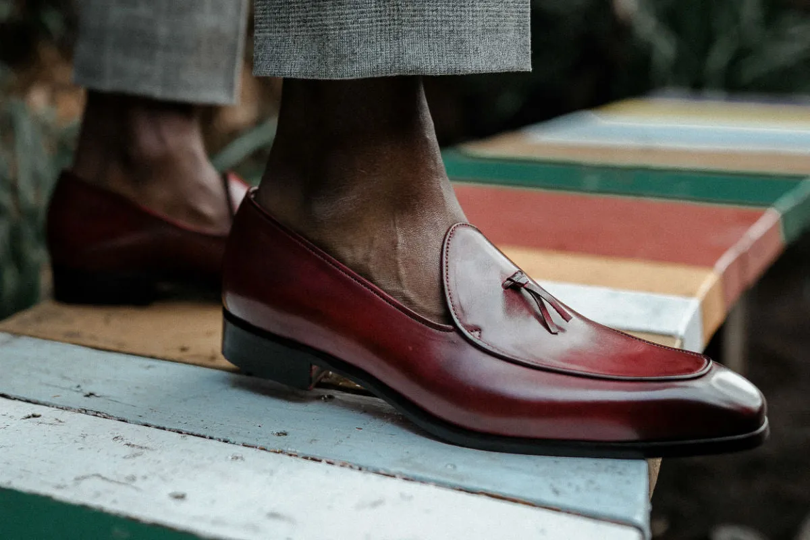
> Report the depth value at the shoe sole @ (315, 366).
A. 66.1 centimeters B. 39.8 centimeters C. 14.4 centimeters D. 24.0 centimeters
A
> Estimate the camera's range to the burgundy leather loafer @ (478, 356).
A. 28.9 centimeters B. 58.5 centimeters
B
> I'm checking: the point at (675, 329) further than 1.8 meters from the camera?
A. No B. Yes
A
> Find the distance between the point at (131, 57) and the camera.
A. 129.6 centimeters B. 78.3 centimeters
B
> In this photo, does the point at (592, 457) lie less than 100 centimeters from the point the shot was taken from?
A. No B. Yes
B
